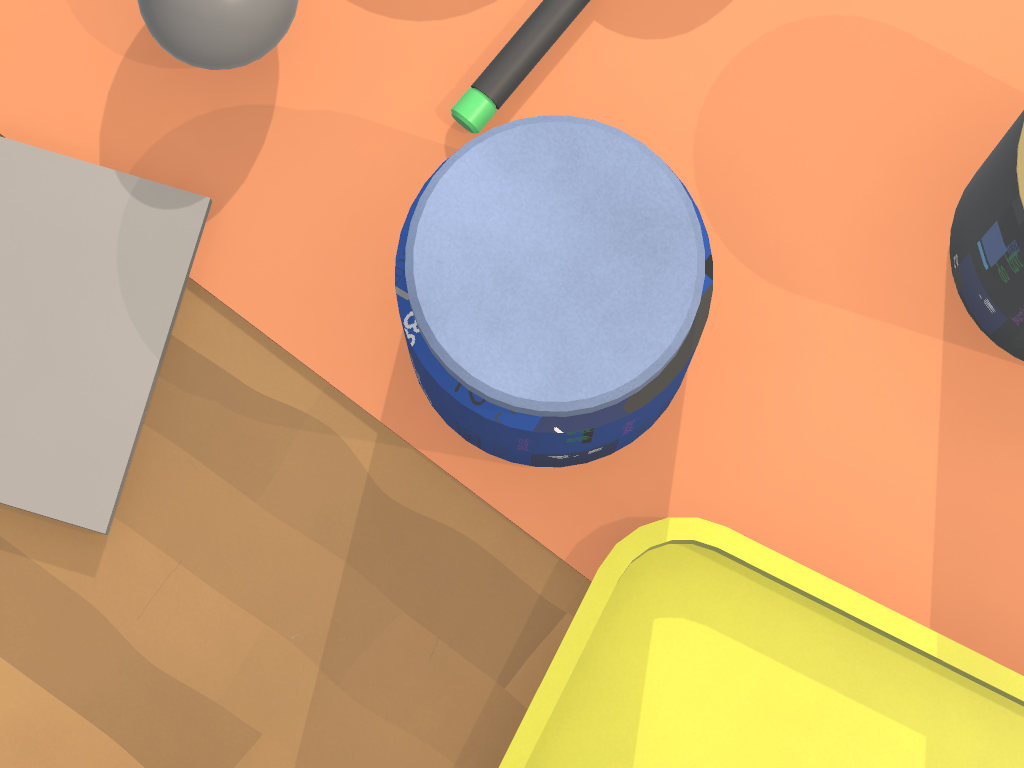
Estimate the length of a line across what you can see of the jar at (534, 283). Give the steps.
Physical size ≈ 7.5 cm
Edge pixels: (401, 232), (696, 346)
Size in pixels = √((696 − 401)² + (346 − 232)²) = 316 px
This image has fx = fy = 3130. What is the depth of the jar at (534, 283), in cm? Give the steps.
Distance from the camera = focal length × physical size ÷ size in pixels = 3130 × 7.5 ÷ 316 = 74.3 cm
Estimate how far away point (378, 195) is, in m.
0.843
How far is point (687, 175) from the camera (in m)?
0.843
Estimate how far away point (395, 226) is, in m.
0.842
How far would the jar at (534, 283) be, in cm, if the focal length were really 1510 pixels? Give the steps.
Distance from the camera = focal length × physical size ÷ size in pixels = 1510 × 7.5 ÷ 316 = 35.8 cm
